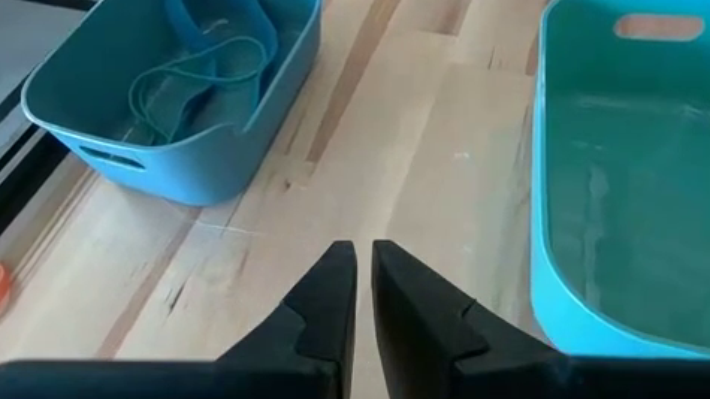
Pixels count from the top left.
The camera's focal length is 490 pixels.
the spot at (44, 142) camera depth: 0.25 meters
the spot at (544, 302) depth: 0.16 meters
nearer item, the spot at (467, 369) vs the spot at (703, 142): the spot at (467, 369)
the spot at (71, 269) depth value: 0.22 meters
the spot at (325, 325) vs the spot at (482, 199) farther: the spot at (482, 199)
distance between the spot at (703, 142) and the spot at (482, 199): 0.10 meters
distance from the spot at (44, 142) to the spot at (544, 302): 0.25 meters
